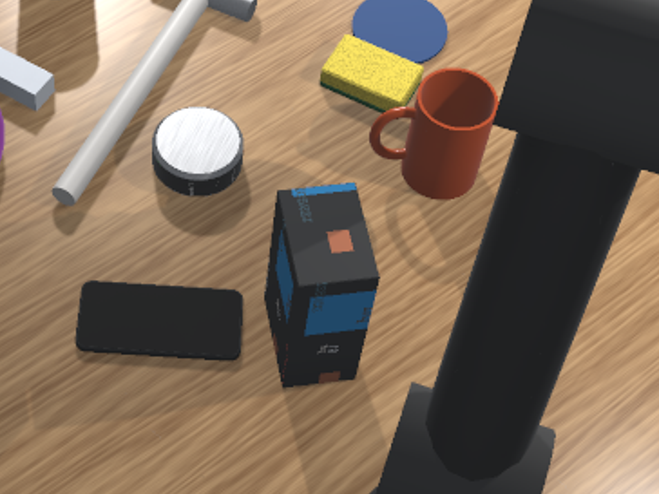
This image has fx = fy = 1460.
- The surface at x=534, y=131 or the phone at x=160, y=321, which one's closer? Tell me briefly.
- The nearer one is the surface at x=534, y=131.
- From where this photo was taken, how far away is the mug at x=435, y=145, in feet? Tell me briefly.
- The camera is 4.3 feet from the mug at x=435, y=145.
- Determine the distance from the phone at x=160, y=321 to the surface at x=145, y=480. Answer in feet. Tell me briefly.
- It's about 0.5 feet.
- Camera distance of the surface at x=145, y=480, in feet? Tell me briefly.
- It's 3.9 feet away.
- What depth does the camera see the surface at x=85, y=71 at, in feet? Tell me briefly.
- It's about 4.7 feet away.
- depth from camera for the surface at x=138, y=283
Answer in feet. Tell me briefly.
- 4.2 feet or so.
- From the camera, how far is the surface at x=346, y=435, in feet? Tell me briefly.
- It's roughly 4.0 feet from the lens.
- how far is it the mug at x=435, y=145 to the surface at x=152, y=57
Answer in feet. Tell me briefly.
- It's about 1.0 feet.
